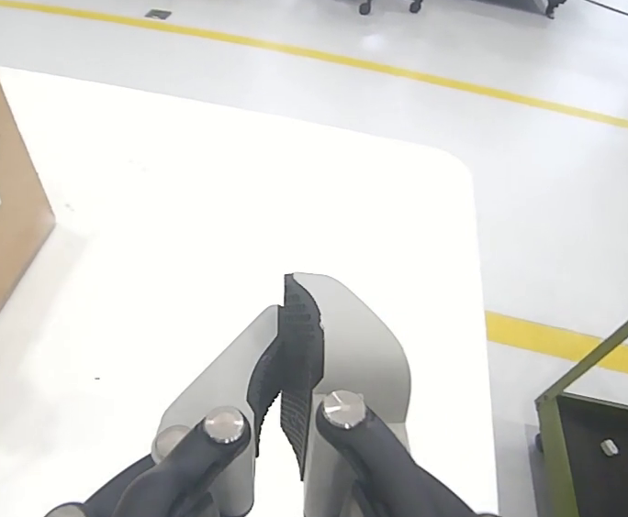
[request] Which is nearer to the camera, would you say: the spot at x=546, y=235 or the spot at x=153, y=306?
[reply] the spot at x=153, y=306
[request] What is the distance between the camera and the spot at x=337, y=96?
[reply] 1.98 meters
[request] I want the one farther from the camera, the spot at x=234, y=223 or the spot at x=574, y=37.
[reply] the spot at x=574, y=37
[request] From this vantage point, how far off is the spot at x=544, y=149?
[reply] 1.90 meters
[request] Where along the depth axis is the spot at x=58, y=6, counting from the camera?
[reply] 2.30 meters
